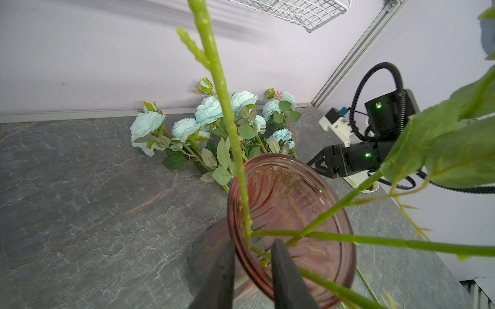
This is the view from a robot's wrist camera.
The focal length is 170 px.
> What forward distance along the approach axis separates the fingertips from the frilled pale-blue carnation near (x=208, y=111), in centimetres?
Estimated 28.9 cm.
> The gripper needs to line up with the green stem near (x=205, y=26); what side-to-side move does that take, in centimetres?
Maybe 1.4 cm to the left.
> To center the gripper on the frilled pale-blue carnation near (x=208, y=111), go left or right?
For the frilled pale-blue carnation near (x=208, y=111), it's left.
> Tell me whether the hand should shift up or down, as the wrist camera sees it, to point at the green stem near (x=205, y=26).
The answer is up.
